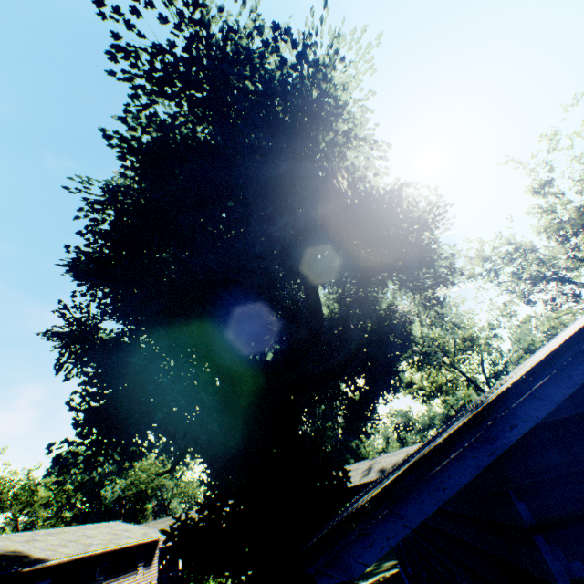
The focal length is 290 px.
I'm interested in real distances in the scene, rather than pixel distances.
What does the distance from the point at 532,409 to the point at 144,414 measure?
16.0 meters

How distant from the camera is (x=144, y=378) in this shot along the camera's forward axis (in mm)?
15383

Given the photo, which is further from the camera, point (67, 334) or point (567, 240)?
point (567, 240)

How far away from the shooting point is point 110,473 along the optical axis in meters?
15.4

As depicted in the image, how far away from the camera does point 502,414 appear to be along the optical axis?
1.57 m

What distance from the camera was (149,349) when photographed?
1587cm

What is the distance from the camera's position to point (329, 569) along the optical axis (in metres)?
1.42

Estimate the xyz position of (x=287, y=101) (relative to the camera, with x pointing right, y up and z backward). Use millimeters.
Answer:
(-128, 5940, -9117)

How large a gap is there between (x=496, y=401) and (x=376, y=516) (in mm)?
885

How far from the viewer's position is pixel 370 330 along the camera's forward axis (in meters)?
22.3

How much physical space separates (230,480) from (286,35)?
1710 centimetres

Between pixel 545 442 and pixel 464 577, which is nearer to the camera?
pixel 545 442

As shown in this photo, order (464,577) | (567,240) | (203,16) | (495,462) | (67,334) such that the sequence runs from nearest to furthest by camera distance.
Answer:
(495,462), (464,577), (203,16), (67,334), (567,240)

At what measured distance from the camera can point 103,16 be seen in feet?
30.1

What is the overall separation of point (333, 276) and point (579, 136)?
67.5 ft

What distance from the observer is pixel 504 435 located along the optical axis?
1589 millimetres

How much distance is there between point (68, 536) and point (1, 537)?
4255 millimetres

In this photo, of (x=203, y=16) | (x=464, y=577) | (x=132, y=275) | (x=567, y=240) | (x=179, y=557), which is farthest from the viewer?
(x=567, y=240)

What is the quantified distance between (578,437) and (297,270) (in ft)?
47.2

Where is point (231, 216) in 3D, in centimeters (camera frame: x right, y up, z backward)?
(-259, 322, -1248)

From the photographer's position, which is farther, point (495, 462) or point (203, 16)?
point (203, 16)

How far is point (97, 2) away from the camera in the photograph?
891 centimetres

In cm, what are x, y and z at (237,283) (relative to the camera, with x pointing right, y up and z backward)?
(-275, 44, -1477)
